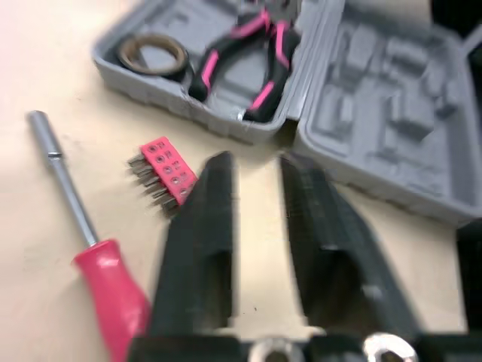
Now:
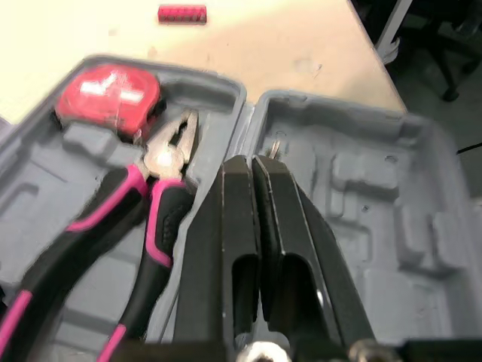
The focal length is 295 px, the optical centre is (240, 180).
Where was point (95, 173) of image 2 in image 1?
[227, 21]
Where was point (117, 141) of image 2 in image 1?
[247, 6]
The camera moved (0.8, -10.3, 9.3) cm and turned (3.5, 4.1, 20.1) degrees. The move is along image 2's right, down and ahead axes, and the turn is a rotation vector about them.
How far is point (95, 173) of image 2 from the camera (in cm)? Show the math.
Match in image 1: (227, 21)
Lens distortion: small
Corrected for the turn = (227, 21) rotated by (-3.5, -4.1, -20.1) degrees = (157, 59)
Shift in y = 59 − 173 = -114 px
Pixels from centre = 59 − 180 = -121 px
Depth = (focal length × move down − pixels from centre × move ahead) ÷ shift = (295 × (-10.3) − (-121) × 9.3) ÷ (-114) = (-3038.5 − (-1125.3)) ÷ (-114) = -1913.2 ÷ (-114) = 16.8 cm
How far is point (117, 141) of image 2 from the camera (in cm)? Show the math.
Match in image 1: (247, 6)
Lens distortion: small
Corrected for the turn = (247, 6) rotated by (-3.5, -4.1, -20.1) degrees = (171, 39)
Shift in y = 39 − 141 = -102 px
Pixels from centre = 39 − 180 = -141 px
Depth = (focal length × move down − pixels from centre × move ahead) ÷ shift = (295 × (-10.3) − (-141) × 9.3) ÷ (-102) = (-3038.5 − (-1311.3)) ÷ (-102) = -1727.2 ÷ (-102) = 16.9 cm
